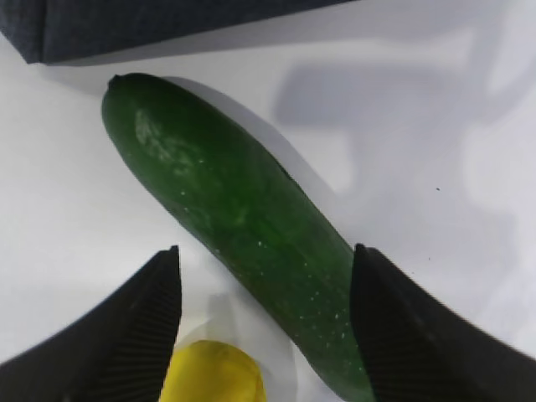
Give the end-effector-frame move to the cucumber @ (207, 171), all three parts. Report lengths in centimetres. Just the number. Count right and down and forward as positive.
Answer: [-1.8, -2.5, 1.7]
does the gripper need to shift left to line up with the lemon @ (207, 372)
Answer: Yep
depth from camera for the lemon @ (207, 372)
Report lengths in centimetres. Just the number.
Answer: 14.1
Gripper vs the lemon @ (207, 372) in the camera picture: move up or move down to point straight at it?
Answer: down
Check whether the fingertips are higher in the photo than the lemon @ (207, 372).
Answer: Yep
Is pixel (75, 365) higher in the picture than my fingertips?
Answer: Nope
